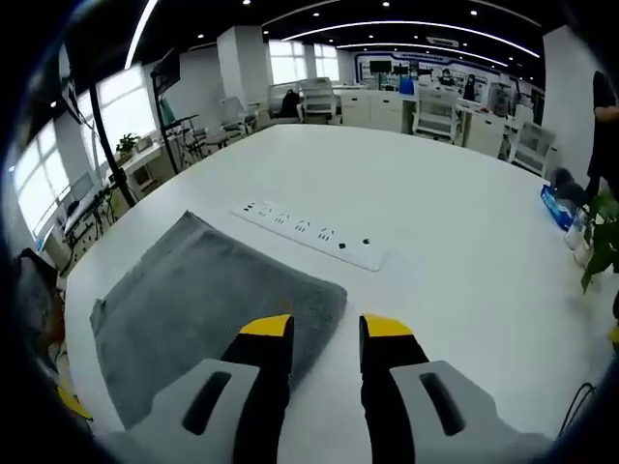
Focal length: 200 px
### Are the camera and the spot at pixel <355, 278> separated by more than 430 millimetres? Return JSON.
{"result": false}

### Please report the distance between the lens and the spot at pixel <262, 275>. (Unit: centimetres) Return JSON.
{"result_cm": 24.5}

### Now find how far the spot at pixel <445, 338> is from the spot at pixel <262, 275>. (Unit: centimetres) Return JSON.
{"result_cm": 22.6}

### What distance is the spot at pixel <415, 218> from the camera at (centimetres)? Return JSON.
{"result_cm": 30.3}

